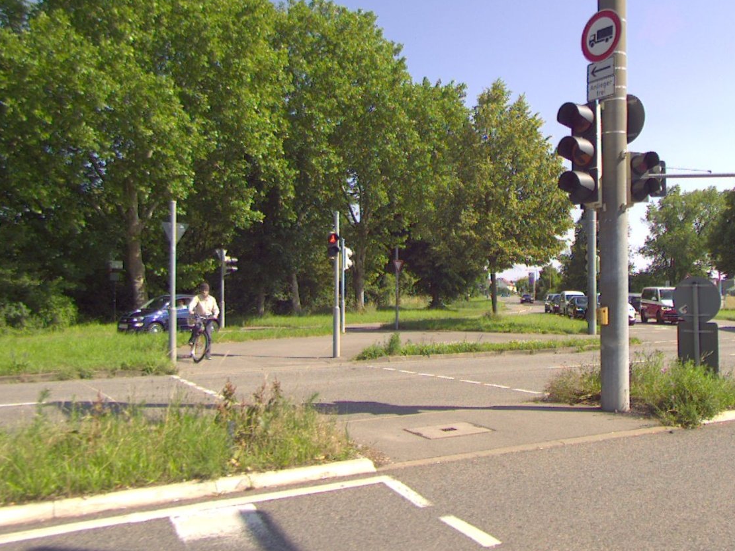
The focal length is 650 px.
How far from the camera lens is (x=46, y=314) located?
81.5ft

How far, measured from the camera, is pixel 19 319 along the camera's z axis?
947 inches

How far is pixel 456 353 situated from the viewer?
16.4 metres

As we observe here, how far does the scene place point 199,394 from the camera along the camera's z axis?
9239 millimetres

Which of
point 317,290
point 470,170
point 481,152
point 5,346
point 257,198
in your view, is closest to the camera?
point 5,346

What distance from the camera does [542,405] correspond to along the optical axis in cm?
771

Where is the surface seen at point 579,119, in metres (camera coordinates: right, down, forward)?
(2.44, -1.73, 7.40)

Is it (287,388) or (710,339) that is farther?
(287,388)

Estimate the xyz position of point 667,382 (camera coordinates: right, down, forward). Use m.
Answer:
(3.42, 1.18, 7.29)

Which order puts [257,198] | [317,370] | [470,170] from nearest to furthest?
[317,370] < [470,170] < [257,198]

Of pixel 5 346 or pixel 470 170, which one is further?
pixel 470 170

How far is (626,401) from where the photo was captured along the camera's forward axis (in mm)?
7683

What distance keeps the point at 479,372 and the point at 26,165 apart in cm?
1749

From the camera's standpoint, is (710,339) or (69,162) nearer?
(710,339)

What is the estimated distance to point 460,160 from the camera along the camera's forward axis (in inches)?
1131

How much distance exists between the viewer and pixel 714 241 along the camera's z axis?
6501 cm

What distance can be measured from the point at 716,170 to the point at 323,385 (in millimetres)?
20815

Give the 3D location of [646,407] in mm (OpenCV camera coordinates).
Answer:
(3201, 1454, 7331)

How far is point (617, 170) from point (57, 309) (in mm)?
22912

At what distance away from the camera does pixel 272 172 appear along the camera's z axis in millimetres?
30319

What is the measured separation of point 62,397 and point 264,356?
6278 millimetres

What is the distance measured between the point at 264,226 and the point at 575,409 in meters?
28.5

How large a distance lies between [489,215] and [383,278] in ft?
161
